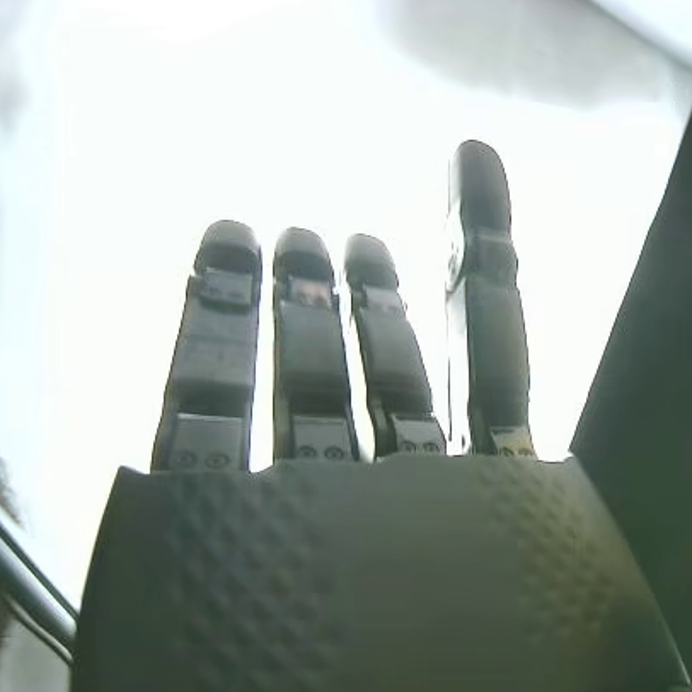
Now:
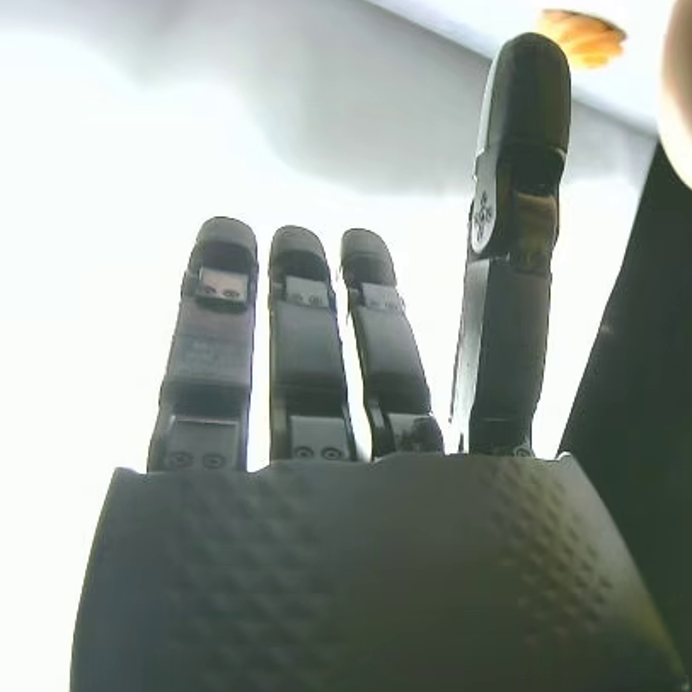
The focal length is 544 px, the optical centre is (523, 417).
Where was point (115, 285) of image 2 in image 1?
[251, 121]
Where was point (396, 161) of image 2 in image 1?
[482, 58]
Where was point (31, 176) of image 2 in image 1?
[203, 15]
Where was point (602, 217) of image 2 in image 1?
[654, 146]
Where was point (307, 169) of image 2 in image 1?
[410, 51]
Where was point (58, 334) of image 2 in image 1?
[204, 154]
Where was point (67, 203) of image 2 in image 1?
[225, 44]
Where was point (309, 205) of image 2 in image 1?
[408, 83]
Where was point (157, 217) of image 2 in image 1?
[290, 69]
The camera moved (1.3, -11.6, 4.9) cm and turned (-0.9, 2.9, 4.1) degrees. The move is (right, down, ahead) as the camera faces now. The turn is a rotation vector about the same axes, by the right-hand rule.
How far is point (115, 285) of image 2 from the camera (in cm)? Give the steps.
Match in image 1: (251, 121)
Lens distortion: too large to triangulate
Depth by eye ≈ 29.0 cm
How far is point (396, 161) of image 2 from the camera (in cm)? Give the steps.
Match in image 1: (482, 58)
Lens distortion: too large to triangulate
Depth by eye ≈ 37.6 cm
